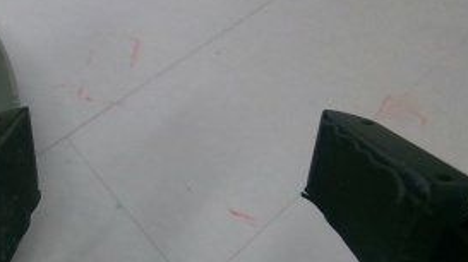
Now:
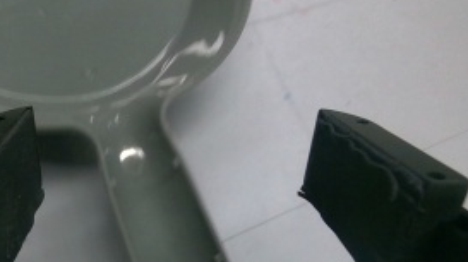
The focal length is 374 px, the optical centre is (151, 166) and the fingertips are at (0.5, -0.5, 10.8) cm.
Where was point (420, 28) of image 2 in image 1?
[251, 75]
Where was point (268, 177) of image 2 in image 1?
out of view
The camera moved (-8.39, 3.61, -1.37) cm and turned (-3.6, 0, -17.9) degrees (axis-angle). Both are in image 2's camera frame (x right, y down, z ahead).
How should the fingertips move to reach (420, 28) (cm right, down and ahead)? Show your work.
In image 1: (251, 75)
Lens distortion: small
Corrected for the turn = (251, 75) rotated by (3.6, 0, 17.9) degrees = (280, 86)
Disparity in x = 280 − 420 = -140 px
Pixels from centre = 280 − 151 = 129 px
Depth = (focal length × move right − pixels from centre × move ahead) ÷ disparity = (374 × (-8.39) − 129 × (-1.37)) ÷ (-140) = (-3137.86 − (-176.73)) ÷ (-140) = -2961.13 ÷ (-140) = 21.2 cm
Right of the camera ≈ 15.5 cm
Down from the camera ≈ -7.9 cm
Offset = (right, down, depth) − fingertips = (15.5, -7.9, 21.2) − (0.5, -0.5, 10.8) = (15.0, -7.4, 10.4) cm
If I closed now, would that point be between the fingertips? no
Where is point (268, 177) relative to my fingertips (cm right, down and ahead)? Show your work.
In image 1: out of view, so can't triangulate
Depth ≈ 16.7 cm
Right of the camera = (x − centre x) × depth ÷ focal length = (268 − 151) × 16.7 ÷ 374 = 5.2 cm
Down from the camera = (y − centre y) × depth ÷ focal length = (177 − 166) × 16.7 ÷ 374 = 0.5 cm
Offset = (right, down, depth) − fingertips = (5.2, 0.5, 16.7) − (0.5, -0.5, 10.8) = (4.7, 1.0, 5.9) cm
If I closed now, would that point be between the fingertips? no
